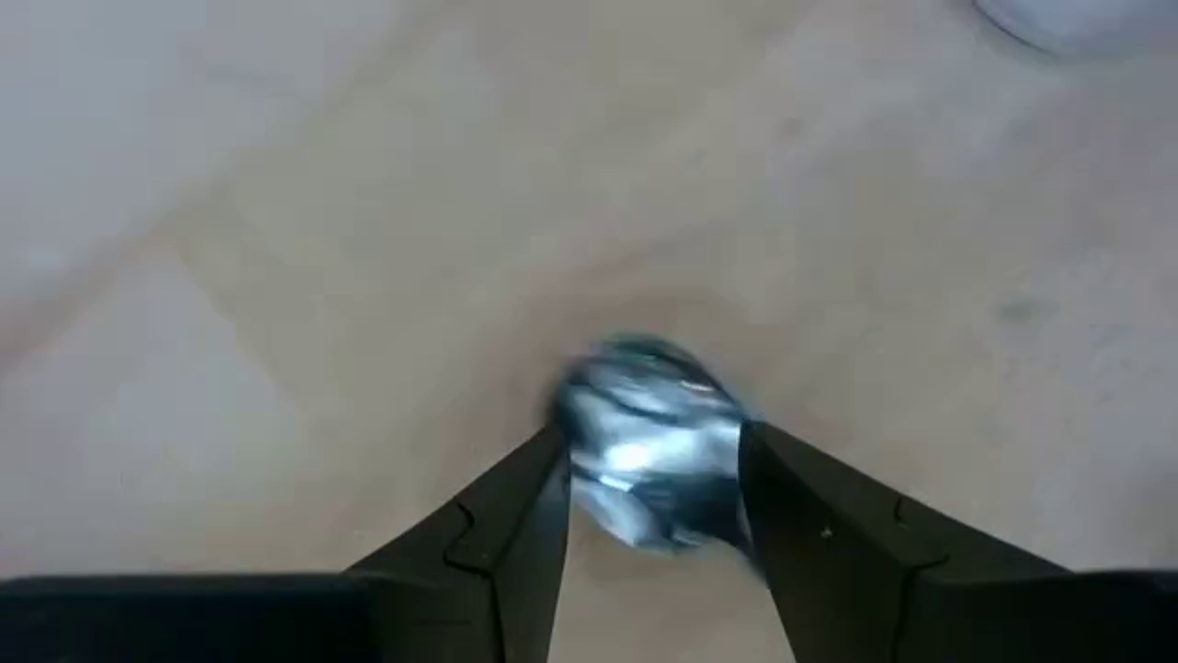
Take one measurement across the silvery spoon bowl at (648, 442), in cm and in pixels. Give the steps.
True size ≈ 4.4 cm
Edge pixels: (646, 335), (655, 550)
Apparent size = √((655 - 646)² + (550 - 335)²) = 215 px
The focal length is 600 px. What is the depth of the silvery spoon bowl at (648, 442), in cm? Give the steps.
Distance = focal length · true size / apparent size = 600 · 4.4 / 215 = 12.3 cm
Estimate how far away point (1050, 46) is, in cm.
12.0
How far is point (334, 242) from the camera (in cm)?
12.5
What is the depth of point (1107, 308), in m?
0.123
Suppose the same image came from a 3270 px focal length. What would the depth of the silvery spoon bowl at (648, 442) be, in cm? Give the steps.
Distance = focal length · true size / apparent size = 3270 · 4.4 / 215 = 66.9 cm
